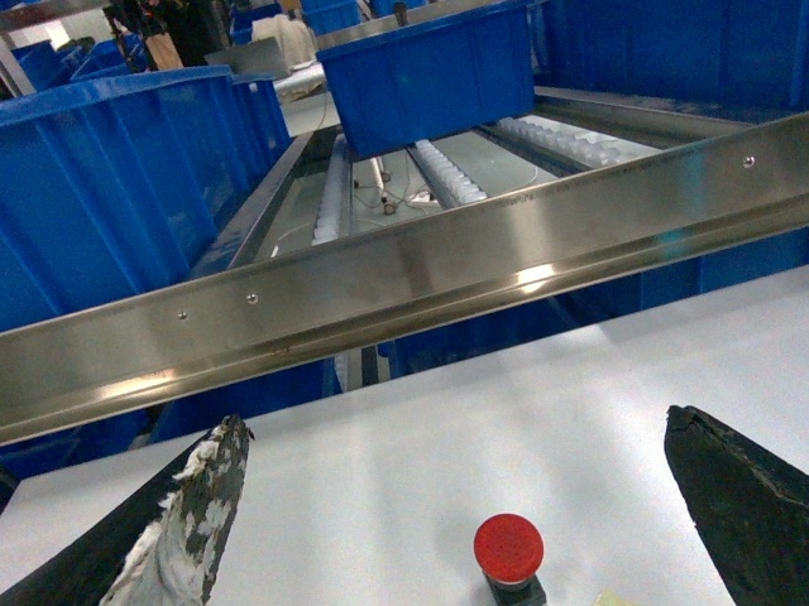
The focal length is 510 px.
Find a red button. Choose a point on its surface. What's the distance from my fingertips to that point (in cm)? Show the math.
Where the fingertips would meet: at (460, 428), depth ≈ 10.0 cm
Red button: at (508, 552), depth ≈ 27.7 cm
Ahead = object depth - fingertip depth = 27.7 - 10.0 = 17.7 cm
Right of the fingertips ≈ 4.2 cm
Down from the fingertips ≈ 10.8 cm
Straight-line distance = √(ahead² + right² + down²) = √(17.7² + 4.2² + 10.8²) = 21.2 cm
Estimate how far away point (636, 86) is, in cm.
70.3
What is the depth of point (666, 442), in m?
0.100
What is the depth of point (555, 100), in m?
0.797
